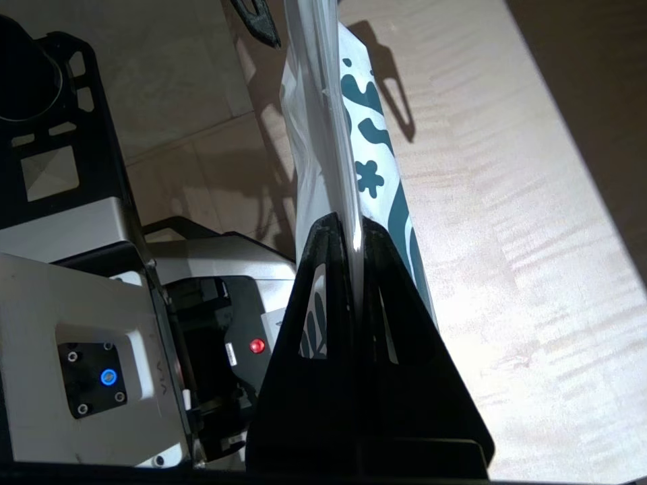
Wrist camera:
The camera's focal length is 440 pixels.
- Tell me the distance between the spot at pixel (204, 287) and the spot at pixel (565, 302). Answer in centimetres.
- approximately 66.6 cm
- Compute the depth of the spot at pixel (565, 302) in camera coordinates. Answer in centimetres.
- approximately 28.4 cm
- Give me the range from the camera to the spot at pixel (204, 287). Answer in centimetres.
- approximately 82.5 cm
